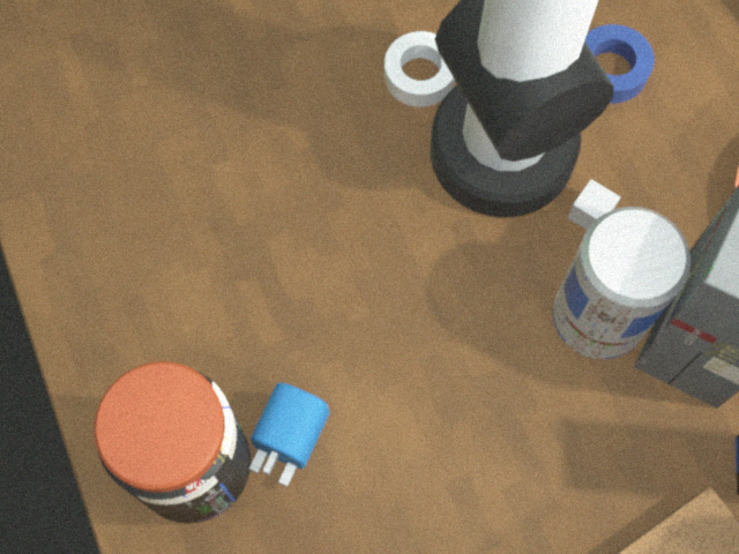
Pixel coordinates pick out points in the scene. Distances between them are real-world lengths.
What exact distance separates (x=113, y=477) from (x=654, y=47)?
0.53 meters

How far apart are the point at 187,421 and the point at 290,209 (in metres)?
0.23

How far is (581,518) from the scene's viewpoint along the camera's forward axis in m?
0.73

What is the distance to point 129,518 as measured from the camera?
727 millimetres

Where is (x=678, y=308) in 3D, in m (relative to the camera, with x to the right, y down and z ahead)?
(0.188, 0.019, 0.664)

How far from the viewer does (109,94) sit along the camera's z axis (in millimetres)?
841

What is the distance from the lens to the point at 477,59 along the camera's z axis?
26.77 inches

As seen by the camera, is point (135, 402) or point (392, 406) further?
point (392, 406)

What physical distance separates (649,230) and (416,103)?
237 millimetres

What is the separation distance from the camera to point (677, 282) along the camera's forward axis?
65.5 centimetres

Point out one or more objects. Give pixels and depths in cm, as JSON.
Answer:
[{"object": "charger", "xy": [288, 429], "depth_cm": 70.3}, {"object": "can", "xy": [620, 282], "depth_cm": 65.5}]

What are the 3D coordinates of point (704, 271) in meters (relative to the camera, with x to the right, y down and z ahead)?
(0.192, -0.003, 0.623)

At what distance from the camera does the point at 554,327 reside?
0.77 meters

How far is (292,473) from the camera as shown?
0.72 metres

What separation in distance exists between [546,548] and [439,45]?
340 millimetres

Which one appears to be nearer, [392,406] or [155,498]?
[155,498]

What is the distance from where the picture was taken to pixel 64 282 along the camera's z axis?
787mm
